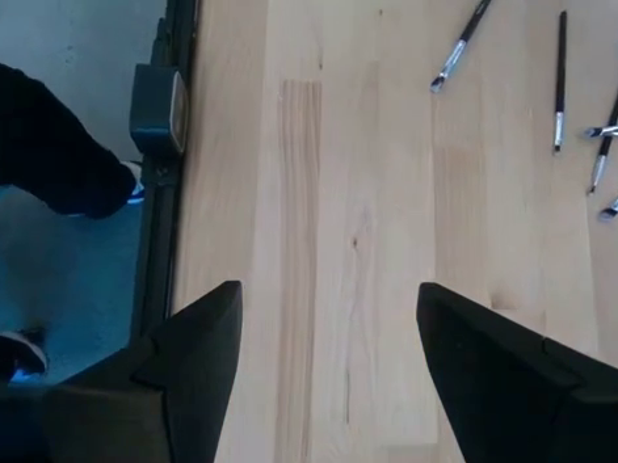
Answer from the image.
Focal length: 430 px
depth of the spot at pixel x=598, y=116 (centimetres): 39
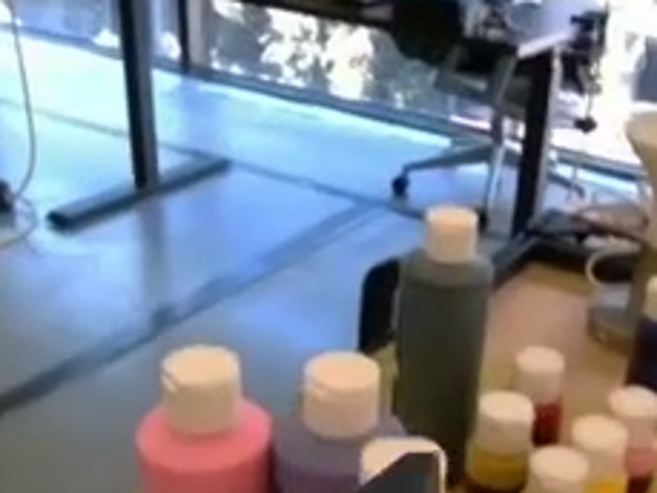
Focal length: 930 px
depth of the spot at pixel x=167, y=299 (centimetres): 252
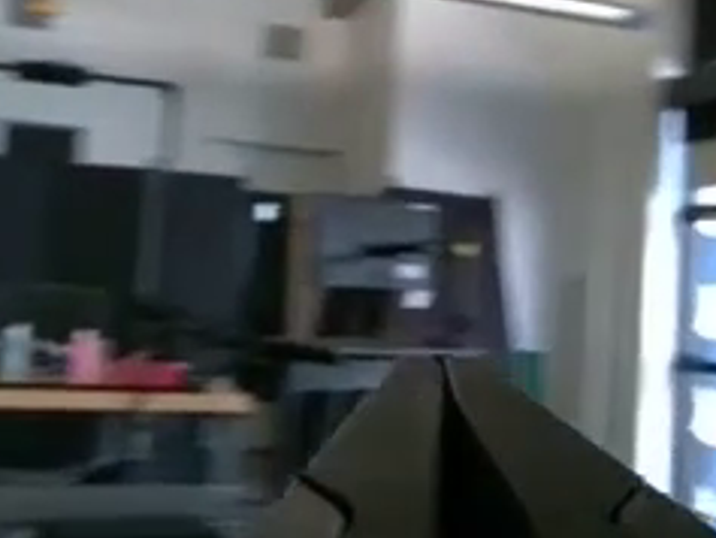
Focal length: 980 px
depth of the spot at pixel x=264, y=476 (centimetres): 327
